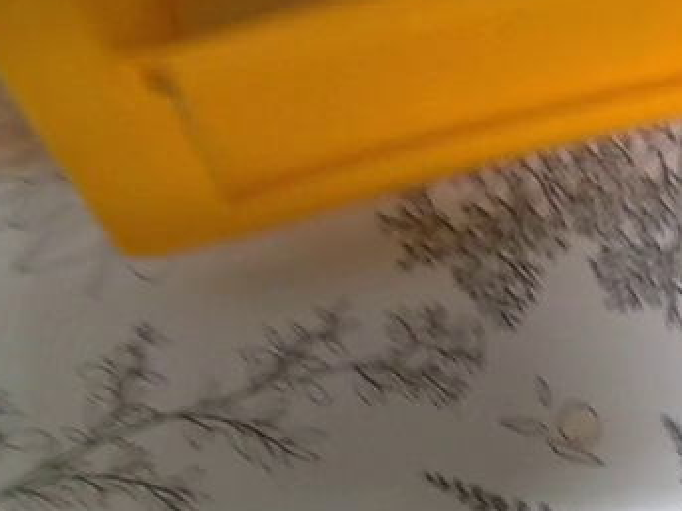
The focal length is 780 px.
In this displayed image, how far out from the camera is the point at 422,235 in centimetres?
13.2

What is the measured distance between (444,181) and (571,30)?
0.044m

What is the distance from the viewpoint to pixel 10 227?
0.439 ft

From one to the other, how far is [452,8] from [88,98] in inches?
1.61

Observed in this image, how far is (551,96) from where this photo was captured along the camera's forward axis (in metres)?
0.098

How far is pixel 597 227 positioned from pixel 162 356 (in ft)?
0.254

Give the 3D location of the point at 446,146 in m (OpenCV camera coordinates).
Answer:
(0.014, -0.014, 0.100)

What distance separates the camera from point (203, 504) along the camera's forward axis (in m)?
0.131

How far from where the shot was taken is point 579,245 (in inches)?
5.18

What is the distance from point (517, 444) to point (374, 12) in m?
0.078

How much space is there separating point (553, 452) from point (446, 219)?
45mm

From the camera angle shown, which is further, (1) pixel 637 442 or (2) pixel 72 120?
(1) pixel 637 442

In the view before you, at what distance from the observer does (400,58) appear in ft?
0.298

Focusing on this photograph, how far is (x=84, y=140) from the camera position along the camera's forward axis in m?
0.089

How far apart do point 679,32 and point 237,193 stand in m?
0.059

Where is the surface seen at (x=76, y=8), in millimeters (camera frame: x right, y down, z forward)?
(-26, -24, 80)

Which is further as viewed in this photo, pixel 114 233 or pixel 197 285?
pixel 197 285

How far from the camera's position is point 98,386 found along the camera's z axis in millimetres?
132

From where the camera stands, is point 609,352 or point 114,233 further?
point 609,352

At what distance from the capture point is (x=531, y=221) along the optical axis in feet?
0.433

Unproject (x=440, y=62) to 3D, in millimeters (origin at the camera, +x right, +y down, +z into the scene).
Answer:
(12, -23, 92)
